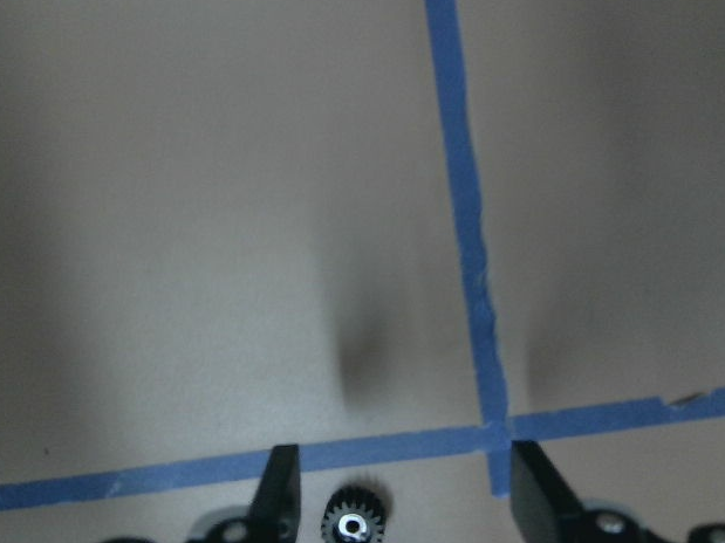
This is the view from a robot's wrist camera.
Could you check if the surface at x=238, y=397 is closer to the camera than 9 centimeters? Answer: no
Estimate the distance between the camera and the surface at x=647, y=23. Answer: About 17.4 centimeters.
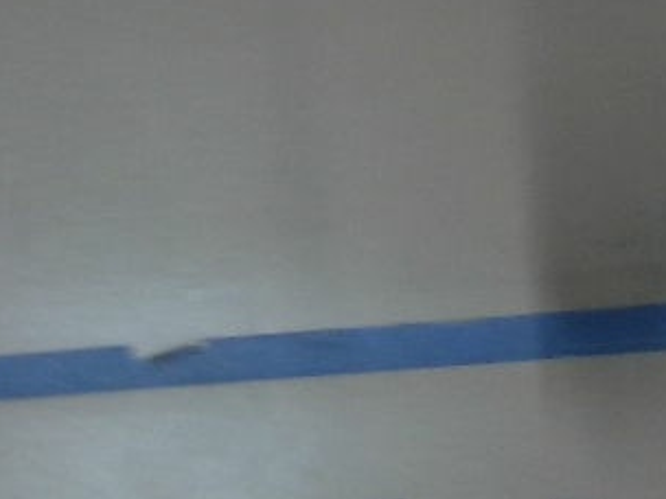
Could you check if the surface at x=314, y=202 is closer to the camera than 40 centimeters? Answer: yes
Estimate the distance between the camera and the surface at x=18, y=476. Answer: About 23.6 centimeters.
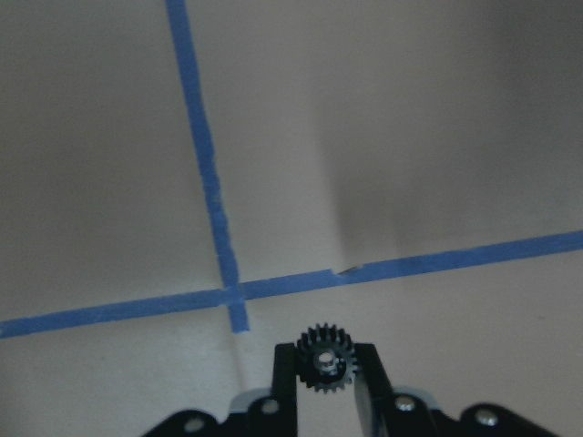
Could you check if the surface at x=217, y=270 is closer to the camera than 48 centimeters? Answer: yes
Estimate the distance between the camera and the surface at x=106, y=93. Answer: About 22.1 centimeters.
